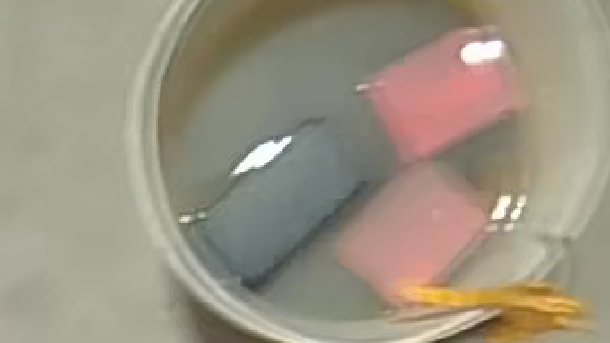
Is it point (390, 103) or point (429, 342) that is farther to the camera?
point (390, 103)

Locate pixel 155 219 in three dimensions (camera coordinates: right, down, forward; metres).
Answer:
(-0.093, 0.030, 0.788)

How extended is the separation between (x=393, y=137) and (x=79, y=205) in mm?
328

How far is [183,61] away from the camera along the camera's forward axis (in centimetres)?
92.6

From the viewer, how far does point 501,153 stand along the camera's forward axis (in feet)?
3.158

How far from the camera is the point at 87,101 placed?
3.809ft

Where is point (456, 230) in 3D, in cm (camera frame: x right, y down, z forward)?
(11.8, 4.6, 97.3)

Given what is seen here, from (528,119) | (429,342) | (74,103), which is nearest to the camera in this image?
(429,342)

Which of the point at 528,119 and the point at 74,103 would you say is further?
the point at 74,103

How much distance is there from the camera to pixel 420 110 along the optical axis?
0.965 metres

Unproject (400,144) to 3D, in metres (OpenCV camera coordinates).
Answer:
(0.074, -0.021, 0.967)

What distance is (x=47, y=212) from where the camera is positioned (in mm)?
1141

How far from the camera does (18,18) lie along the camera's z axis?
3.801 ft

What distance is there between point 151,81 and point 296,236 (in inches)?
8.82

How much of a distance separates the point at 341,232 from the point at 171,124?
0.511 feet

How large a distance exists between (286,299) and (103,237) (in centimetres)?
23.5

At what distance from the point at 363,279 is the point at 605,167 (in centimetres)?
24.4

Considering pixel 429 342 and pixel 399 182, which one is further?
pixel 399 182

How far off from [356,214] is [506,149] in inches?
4.99

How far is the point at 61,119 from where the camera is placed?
1155 mm

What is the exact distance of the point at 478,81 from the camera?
3.160ft

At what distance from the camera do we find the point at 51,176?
114.5 centimetres

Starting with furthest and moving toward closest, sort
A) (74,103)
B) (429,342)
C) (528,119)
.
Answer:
(74,103)
(528,119)
(429,342)
